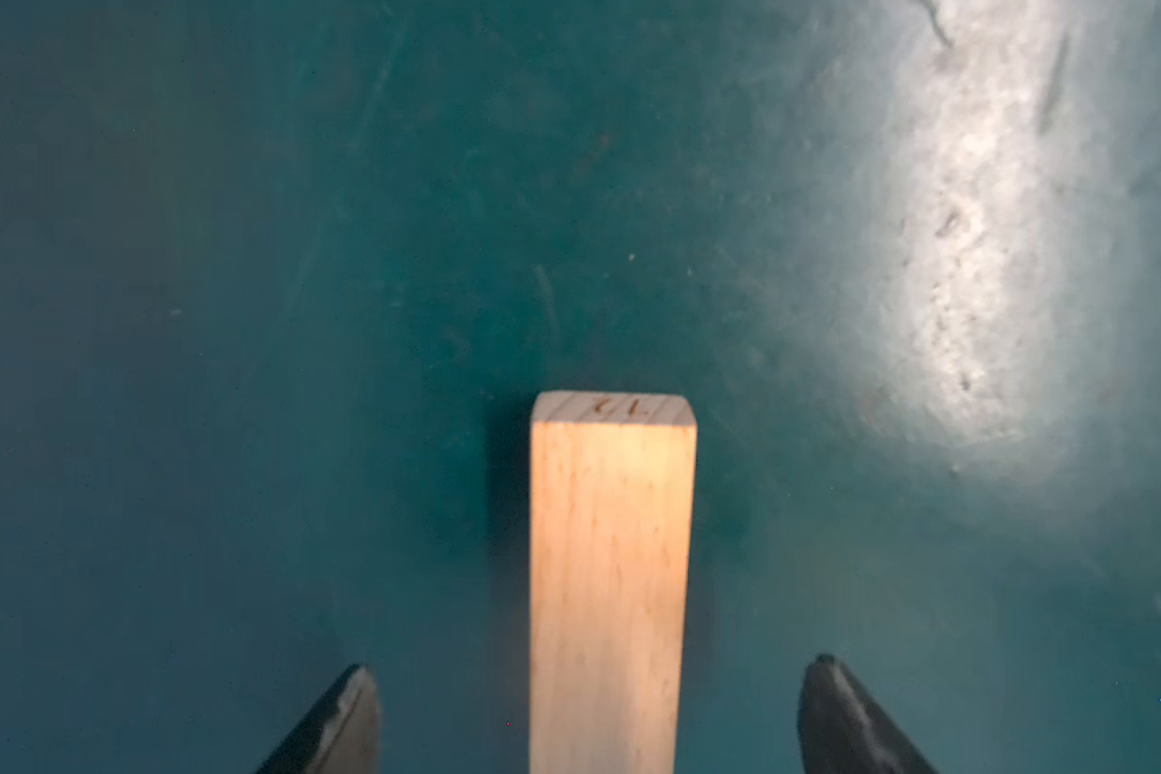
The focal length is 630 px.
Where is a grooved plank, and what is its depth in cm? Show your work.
Position in the image: (610, 444)
Opposite edges: (531, 611), (683, 614)
Size in pixels = √((683 − 531)² + (614 − 611)²) = 152 px
Real size ≈ 2.4 cm
Depth = focal length × real size / size in pixels = 630 × 2.4 / 152 = 9.9 cm
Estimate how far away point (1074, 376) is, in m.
0.10
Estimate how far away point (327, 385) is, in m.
0.11
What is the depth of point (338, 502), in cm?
11.2
